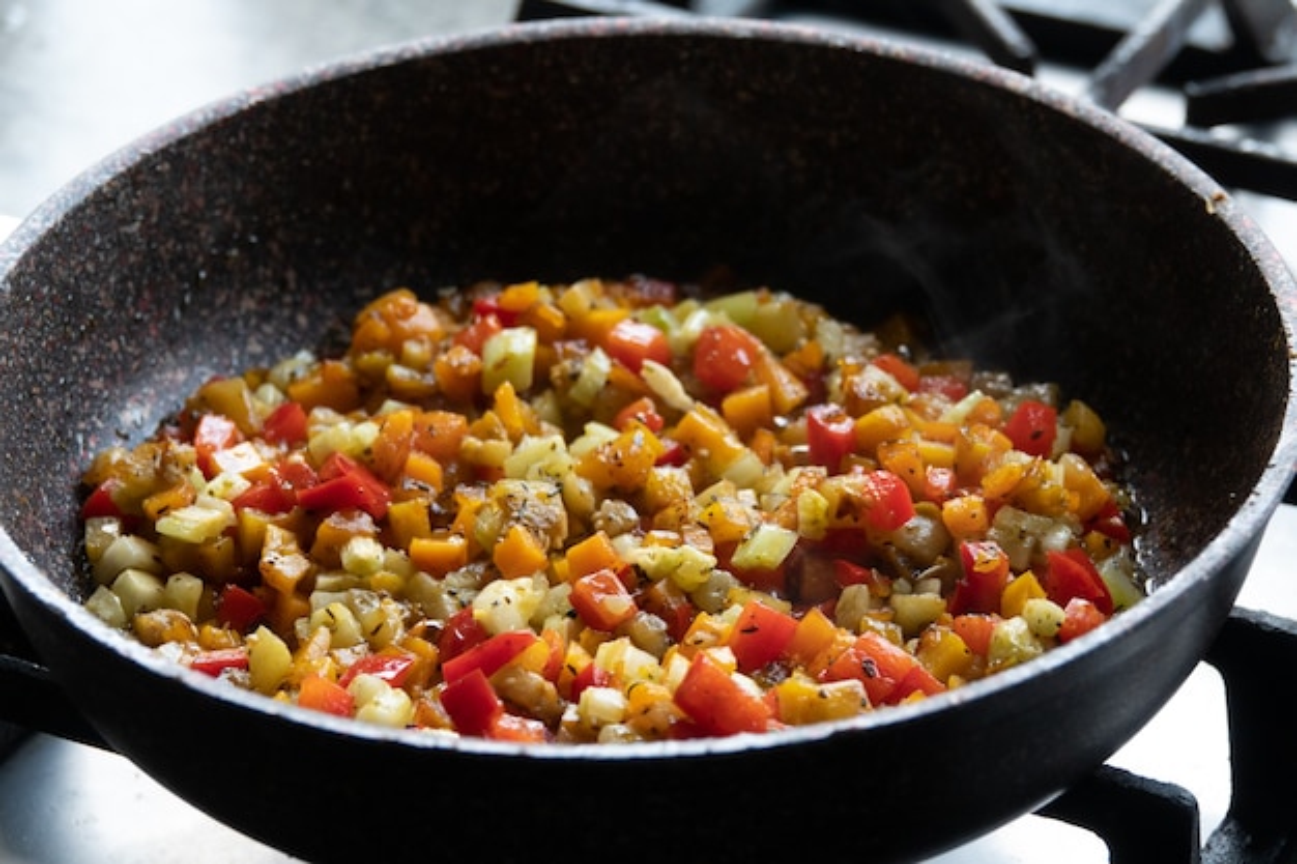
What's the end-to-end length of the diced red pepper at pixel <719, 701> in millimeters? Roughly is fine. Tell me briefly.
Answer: Around 18 millimetres long.
